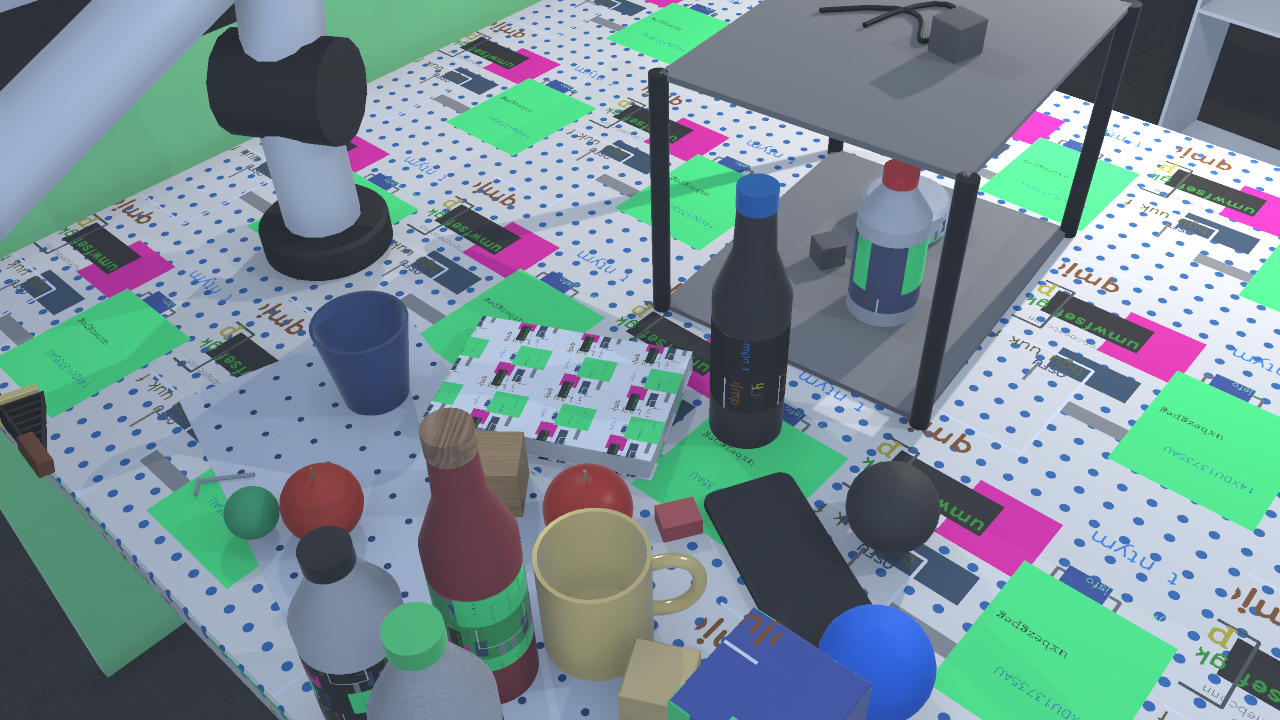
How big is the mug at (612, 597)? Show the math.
Real size ≈ 10.3 cm
Edges: (544, 529), (653, 638)
Apparent size = √((653 - 544)² + (638 - 529)²) = 154 px
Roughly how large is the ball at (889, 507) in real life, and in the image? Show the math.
Real size ≈ 6.5 cm
Edges: (845, 507), (939, 507)
Apparent size = 939 - 845 = 94 px
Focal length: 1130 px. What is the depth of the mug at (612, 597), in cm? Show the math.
Distance from the camera = focal length · real size / apparent size = 1130 · 10.3 / 154 = 75.6 cm
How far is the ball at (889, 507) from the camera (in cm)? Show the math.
Distance from the camera = focal length · real size / apparent size = 1130 · 6.5 / 94 = 78.1 cm
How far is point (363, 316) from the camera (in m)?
0.950
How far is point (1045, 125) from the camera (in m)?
1.256
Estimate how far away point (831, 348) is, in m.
0.985
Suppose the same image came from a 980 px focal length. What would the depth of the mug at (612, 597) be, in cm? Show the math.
Distance from the camera = focal length · real size / apparent size = 980 · 10.3 / 154 = 65.5 cm
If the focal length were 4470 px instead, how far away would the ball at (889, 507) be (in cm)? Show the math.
Distance from the camera = focal length · real size / apparent size = 4470 · 6.5 / 94 = 309.1 cm
